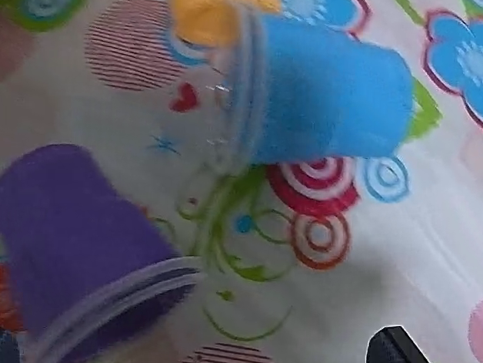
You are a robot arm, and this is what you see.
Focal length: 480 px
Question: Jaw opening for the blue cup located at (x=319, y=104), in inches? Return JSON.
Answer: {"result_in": 2.2}

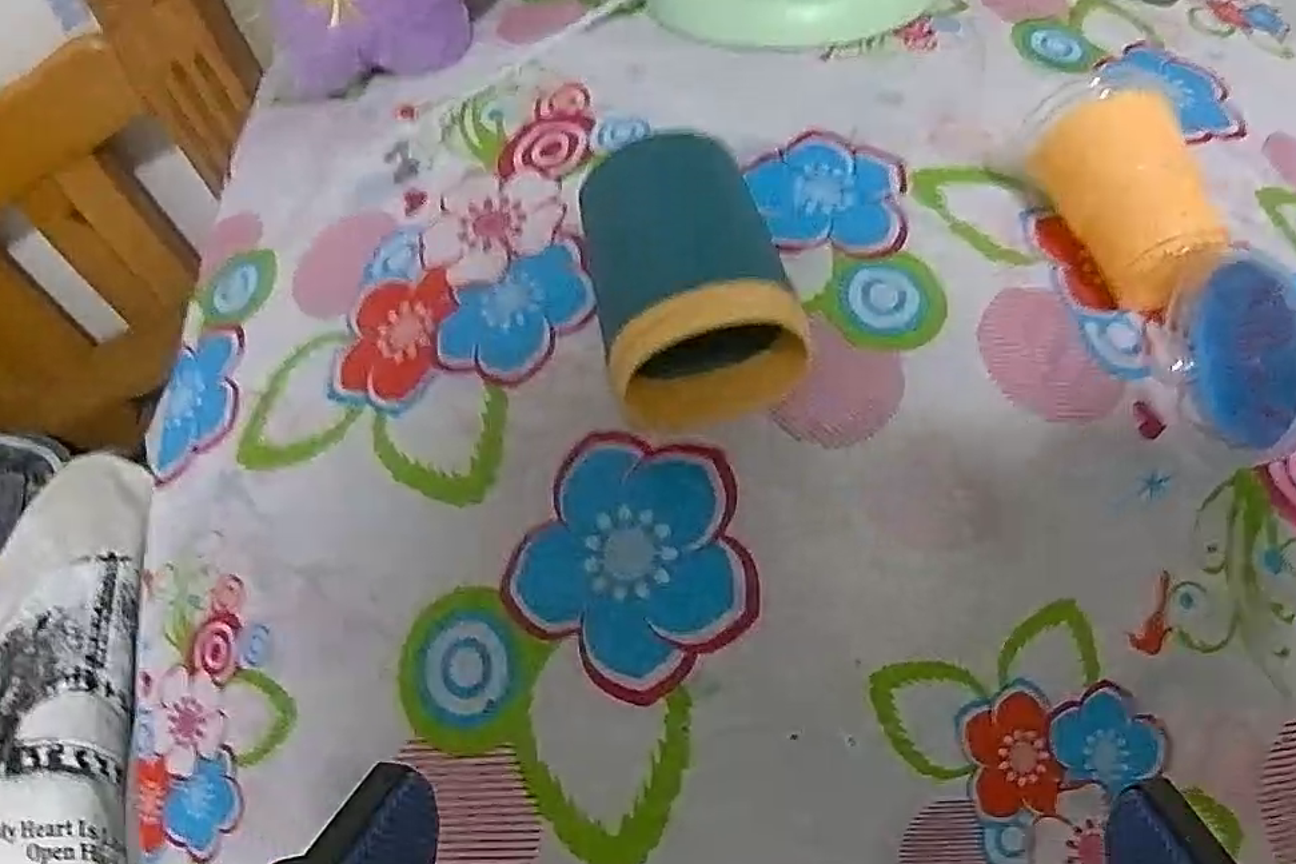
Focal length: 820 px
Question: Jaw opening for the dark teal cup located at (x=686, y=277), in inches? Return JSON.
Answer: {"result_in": 2.5}

